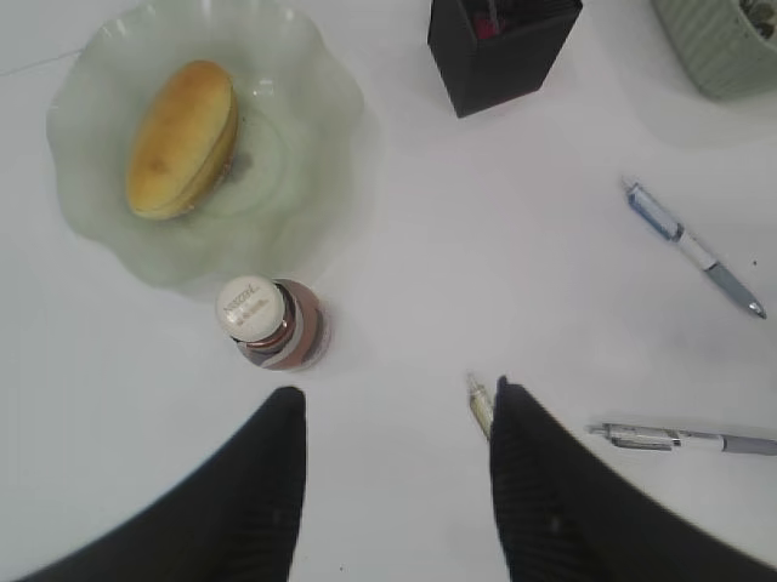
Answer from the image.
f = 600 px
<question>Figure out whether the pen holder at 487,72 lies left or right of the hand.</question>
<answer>Right</answer>
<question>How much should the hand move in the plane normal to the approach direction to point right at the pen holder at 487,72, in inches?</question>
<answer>2.5 in right, then 2.1 in up</answer>
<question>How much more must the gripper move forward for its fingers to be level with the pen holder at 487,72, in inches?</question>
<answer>13.4 in</answer>
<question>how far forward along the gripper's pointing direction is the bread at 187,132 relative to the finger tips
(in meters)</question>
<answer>0.312 m</answer>
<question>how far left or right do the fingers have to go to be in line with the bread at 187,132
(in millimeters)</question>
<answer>141 mm left</answer>
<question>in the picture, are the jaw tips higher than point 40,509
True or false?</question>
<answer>True</answer>
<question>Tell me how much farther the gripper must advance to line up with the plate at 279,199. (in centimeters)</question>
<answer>35.2 cm</answer>
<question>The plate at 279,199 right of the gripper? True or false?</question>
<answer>False</answer>
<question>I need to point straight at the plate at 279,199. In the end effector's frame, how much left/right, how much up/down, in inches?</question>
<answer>3.5 in left, then 1.6 in down</answer>
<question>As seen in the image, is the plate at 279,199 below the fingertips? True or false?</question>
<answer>False</answer>
